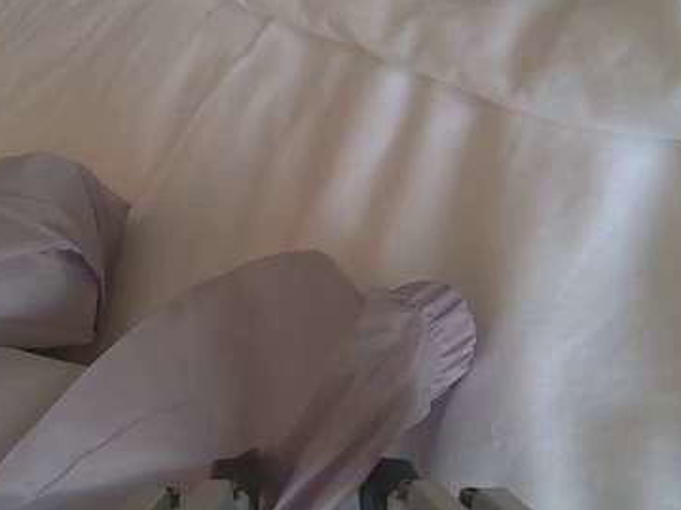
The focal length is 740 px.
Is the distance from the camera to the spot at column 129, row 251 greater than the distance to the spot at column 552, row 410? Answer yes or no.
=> Yes
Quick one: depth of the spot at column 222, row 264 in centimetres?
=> 33.1
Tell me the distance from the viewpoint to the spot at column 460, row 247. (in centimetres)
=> 25.7
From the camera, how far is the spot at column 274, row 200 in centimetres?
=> 33.5
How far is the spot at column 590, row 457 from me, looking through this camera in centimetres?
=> 19.1
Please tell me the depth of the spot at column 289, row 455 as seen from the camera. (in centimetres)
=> 18.9
